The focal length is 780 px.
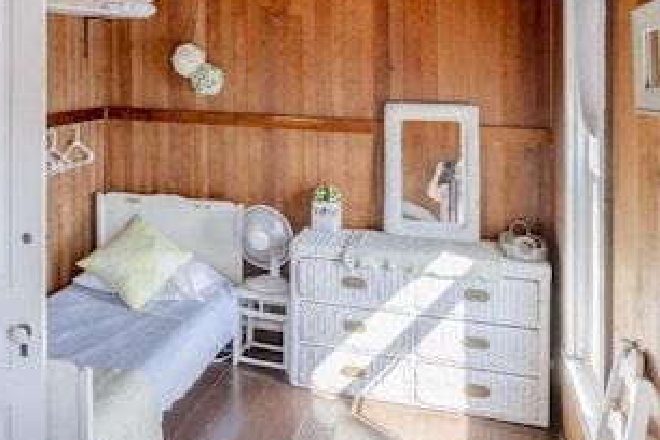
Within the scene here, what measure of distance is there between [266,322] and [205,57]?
1588 millimetres

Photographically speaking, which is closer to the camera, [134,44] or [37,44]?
[37,44]

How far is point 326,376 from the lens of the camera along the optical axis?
4.20 metres

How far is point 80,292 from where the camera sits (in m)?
4.19

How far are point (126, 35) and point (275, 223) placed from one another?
1477mm

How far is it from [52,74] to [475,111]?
226cm

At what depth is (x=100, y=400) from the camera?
2911mm

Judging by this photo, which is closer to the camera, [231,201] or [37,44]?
[37,44]

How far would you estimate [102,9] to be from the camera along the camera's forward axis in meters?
3.83

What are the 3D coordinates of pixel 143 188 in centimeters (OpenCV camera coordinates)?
(-116, -19, 474)

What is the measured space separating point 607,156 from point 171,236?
2733 millimetres

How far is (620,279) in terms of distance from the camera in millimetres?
2486

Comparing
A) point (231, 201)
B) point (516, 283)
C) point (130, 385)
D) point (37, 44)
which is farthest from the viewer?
point (231, 201)

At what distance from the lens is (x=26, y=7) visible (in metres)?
2.51

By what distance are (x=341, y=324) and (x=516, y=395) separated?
0.92 m

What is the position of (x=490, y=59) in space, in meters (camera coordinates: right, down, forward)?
(0.83, -0.84, 4.19)

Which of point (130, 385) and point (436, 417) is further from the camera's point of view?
point (436, 417)

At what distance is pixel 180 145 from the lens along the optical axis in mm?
4654

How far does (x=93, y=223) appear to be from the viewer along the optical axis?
4.66 m

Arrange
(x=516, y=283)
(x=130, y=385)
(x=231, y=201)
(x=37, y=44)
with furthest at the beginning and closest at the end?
(x=231, y=201), (x=516, y=283), (x=130, y=385), (x=37, y=44)

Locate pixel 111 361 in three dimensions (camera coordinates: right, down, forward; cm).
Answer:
(-95, 61, 330)

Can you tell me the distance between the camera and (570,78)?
3.52 meters

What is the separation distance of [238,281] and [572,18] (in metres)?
2.29
